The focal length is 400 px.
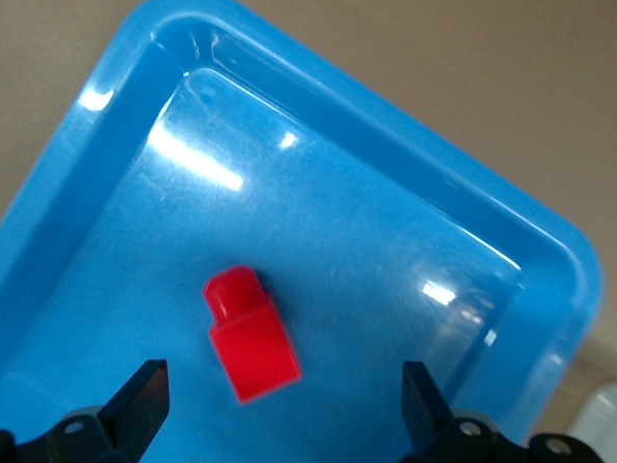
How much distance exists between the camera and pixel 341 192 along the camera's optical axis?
0.212m

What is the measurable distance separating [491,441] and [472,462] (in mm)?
12

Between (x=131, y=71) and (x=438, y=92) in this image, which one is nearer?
(x=131, y=71)

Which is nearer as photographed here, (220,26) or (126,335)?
(220,26)

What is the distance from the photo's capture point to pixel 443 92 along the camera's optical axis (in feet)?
0.709

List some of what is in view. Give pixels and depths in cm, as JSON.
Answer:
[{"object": "red block", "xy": [250, 335], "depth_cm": 18.2}, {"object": "blue tray", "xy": [389, 121], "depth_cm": 18.2}]

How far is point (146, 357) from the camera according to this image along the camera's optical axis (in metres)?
0.206

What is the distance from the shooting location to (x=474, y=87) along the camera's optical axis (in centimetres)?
21.8

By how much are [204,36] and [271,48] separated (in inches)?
1.25

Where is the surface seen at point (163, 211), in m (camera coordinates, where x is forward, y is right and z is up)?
(0.203, -0.074, 0.010)

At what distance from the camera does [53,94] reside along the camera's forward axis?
0.643 ft

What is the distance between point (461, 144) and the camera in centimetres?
21.9

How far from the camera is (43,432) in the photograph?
202mm

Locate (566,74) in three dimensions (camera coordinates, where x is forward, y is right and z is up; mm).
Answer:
(223, 145, 88)

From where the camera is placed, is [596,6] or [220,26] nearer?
[220,26]

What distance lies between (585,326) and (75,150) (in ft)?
0.835

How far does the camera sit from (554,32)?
8.72 inches

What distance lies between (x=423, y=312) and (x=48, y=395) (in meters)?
0.201
